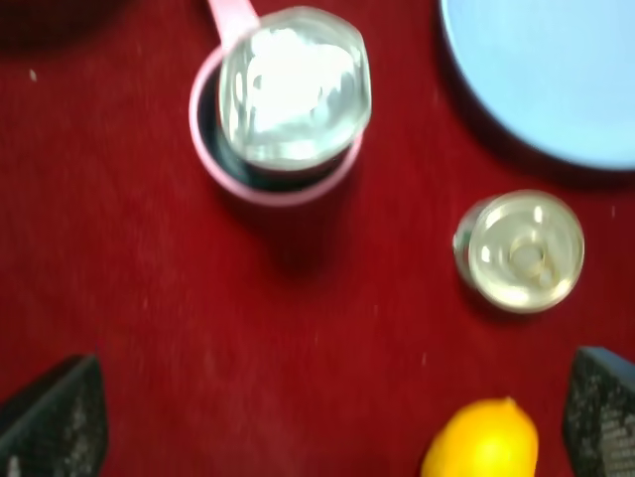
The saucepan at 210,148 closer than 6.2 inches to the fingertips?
no
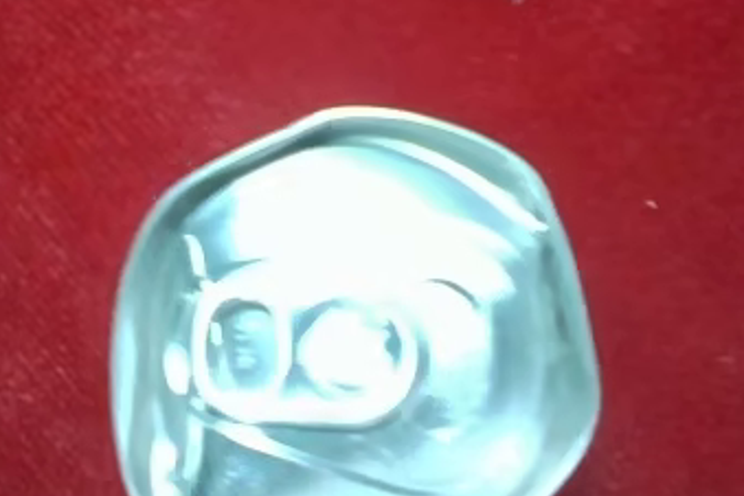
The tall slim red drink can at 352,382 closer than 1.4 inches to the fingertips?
yes
